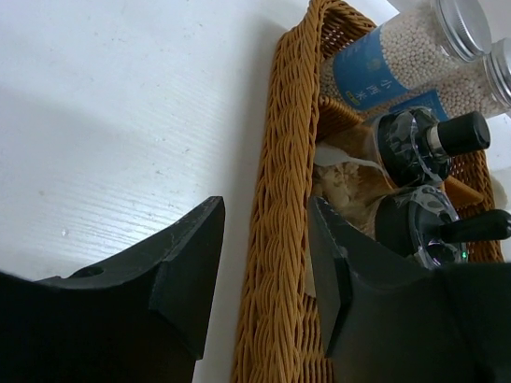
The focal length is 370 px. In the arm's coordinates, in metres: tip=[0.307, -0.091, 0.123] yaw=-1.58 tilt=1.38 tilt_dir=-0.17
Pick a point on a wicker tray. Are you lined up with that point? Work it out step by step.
Wicker tray: at (279, 347)
Where the gripper would land if lowered straight down: (156, 249)
Error right in the picture ≈ 0.058 m
Error up in the picture ≈ -0.055 m
Picture right, in the arm's axes = (cos(yaw), sin(yaw)) = (cos(-1.58), sin(-1.58)) = (-0.009, -1.000)
Picture up, in the arm's axes = (-sin(yaw), cos(yaw)) = (1.000, -0.009)
Move = error right × picture right + error up × picture up = 0.058 × (-0.009, -1.000) + (-0.055) × (1.000, -0.009) = (-0.056, -0.058) m
Target = tip + move = (0.307, -0.091) + (-0.056, -0.058) = (0.251, -0.149) m
Length of the move = √((-0.056)² + (-0.058)²) = 0.081 m
Lined up (within 0.02 m)? 0.081 ≥ 0.02, so no
